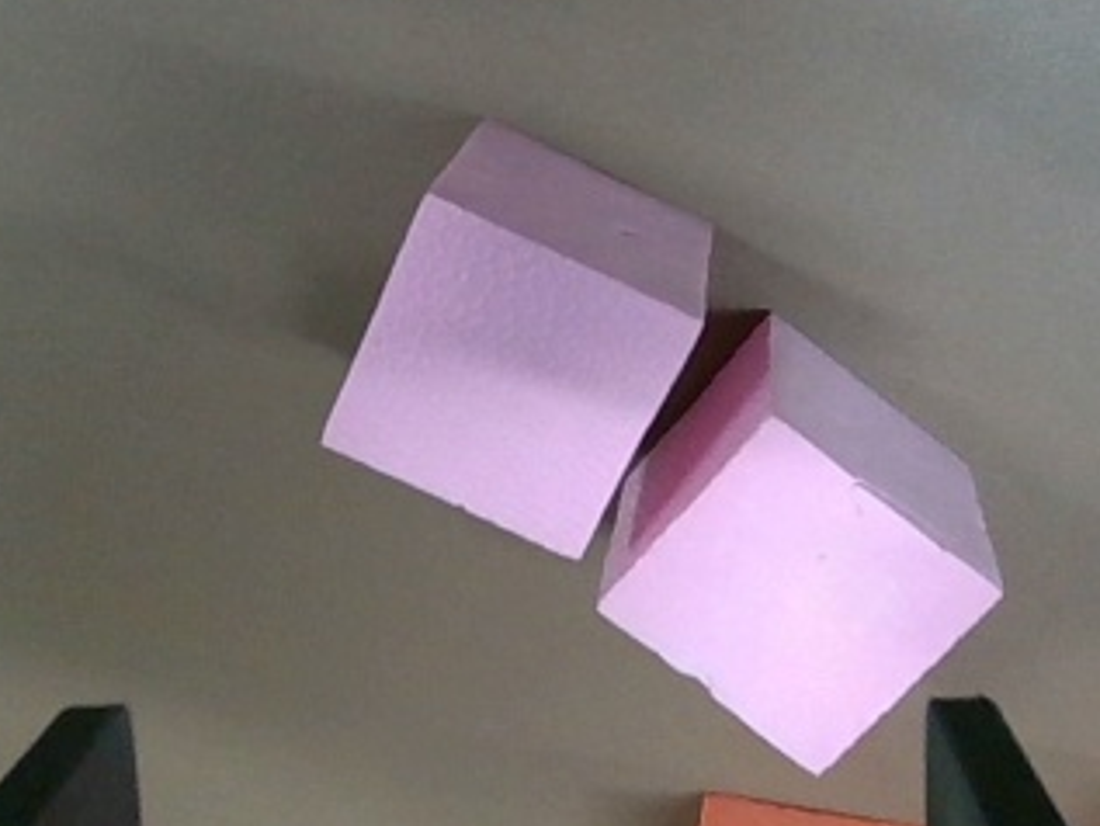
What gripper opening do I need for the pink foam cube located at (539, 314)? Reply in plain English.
The breadth of the pink foam cube located at (539, 314) is about 5.7 cm.
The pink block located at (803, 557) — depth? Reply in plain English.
Looking through the camera, the pink block located at (803, 557) is about 27.1 cm away.
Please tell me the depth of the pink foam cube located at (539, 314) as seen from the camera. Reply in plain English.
From where the picture was taken, the pink foam cube located at (539, 314) is about 26.0 cm away.
